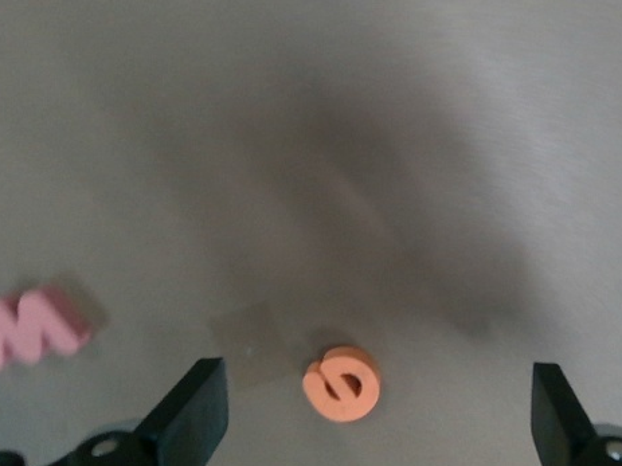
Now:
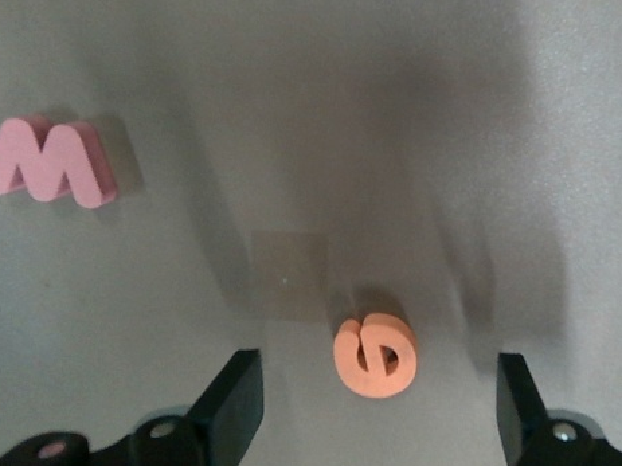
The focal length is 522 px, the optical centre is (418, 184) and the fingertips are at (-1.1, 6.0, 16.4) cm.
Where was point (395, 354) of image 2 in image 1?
[355, 377]
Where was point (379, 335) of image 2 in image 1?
[336, 366]
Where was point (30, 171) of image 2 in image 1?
[15, 339]
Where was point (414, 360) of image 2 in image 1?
[374, 377]
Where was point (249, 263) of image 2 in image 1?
[212, 348]
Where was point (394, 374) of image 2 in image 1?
[361, 394]
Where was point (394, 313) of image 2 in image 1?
[344, 344]
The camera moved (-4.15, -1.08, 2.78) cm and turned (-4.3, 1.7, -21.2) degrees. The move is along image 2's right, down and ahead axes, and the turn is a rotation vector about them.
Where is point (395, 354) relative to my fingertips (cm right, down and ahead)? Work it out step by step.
Same point in image 1: (355, 377)
Lens distortion: small
Without the rotation = (355, 377) rotated by (4.3, -1.7, 21.2) degrees = (284, 298)
Shift in x = 284 - 395 = -111 px
Pixels from centre = 284 - 418 = -134 px
Depth = (focal length * move right - pixels from centre * move ahead) / shift = (522 * (-4.15) - (-134) * 2.78) / (-111) = (-2166.3 - (-372.52)) / (-111) = -1793.78 / (-111) = 16.2 cm
Right of the camera = (x - centre x) * depth / focal length = (395 - 418) * 16.2 / 522 = -0.7 cm
Down from the camera = (y - centre y) * depth / focal length = (354 - 184) * 16.2 / 522 = 5.3 cm
Offset = (right, down, depth) - fingertips = (-0.7, 5.3, 16.2) - (-1.1, 6.0, 16.4) = (0.4, -0.7, -0.2) cm
Between the fingers? yes
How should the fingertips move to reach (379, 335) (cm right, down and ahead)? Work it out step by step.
Same point in image 1: (336, 366)
Lens distortion: small
Without the rotation = (336, 366) rotated by (4.3, -1.7, 21.2) degrees = (270, 281)
Shift in x = 270 - 379 = -109 px
Pixels from centre = 270 - 418 = -148 px
Depth = (focal length * move right - pixels from centre * move ahead) / shift = (522 * (-4.15) - (-148) * 2.78) / (-109) = (-2166.3 - (-411.44)) / (-109) = -1754.86 / (-109) = 16.1 cm
Right of the camera = (x - centre x) * depth / focal length = (379 - 418) * 16.1 / 522 = -1.2 cm
Down from the camera = (y - centre y) * depth / focal length = (335 - 184) * 16.1 / 522 = 4.7 cm
Offset = (right, down, depth) - fingertips = (-1.2, 4.7, 16.1) - (-1.1, 6.0, 16.4) = (-0.1, -1.3, -0.3) cm
Between the fingers? maybe
